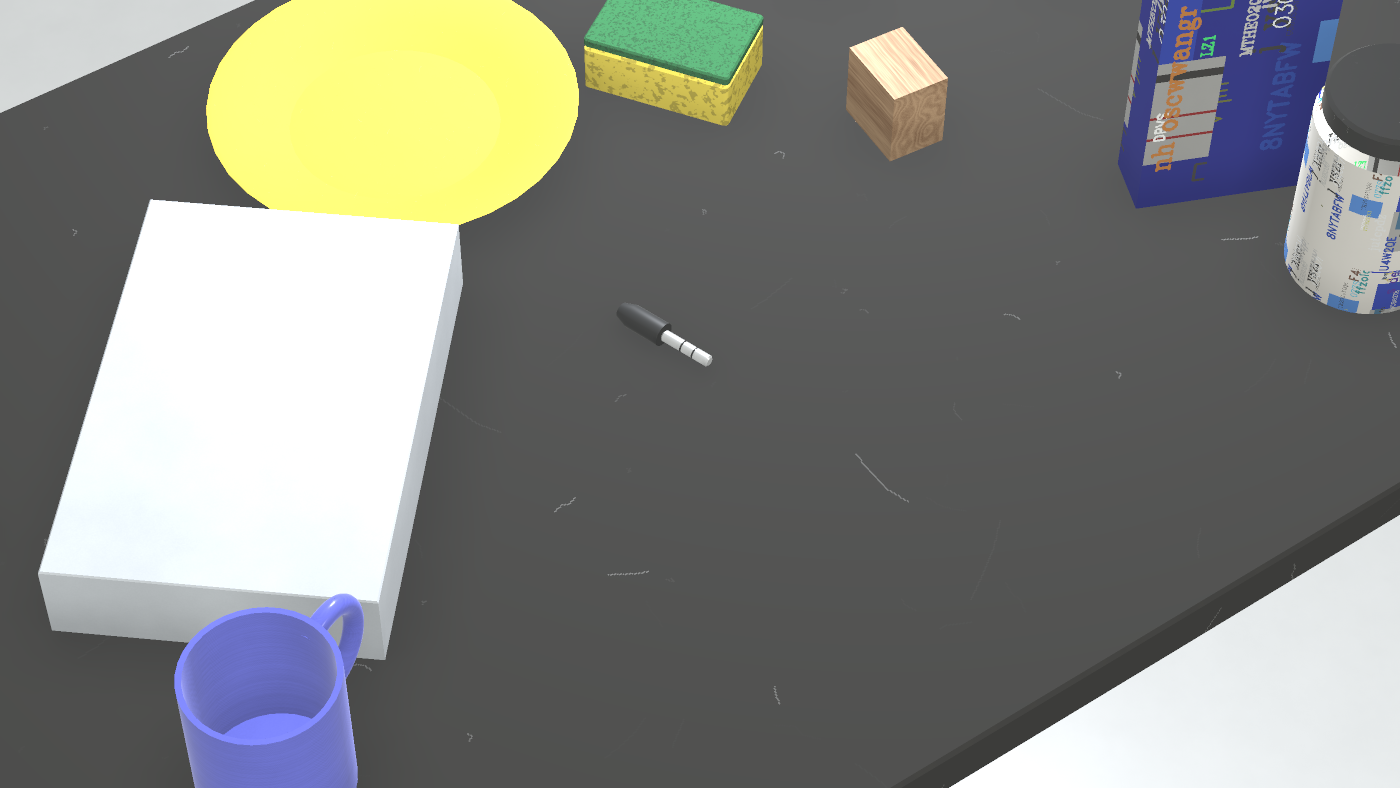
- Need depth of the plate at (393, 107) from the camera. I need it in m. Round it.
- It's 1.8 m away.
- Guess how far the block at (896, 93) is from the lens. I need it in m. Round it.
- Maybe 1.7 m.
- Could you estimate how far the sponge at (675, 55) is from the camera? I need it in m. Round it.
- It's 1.7 m away.
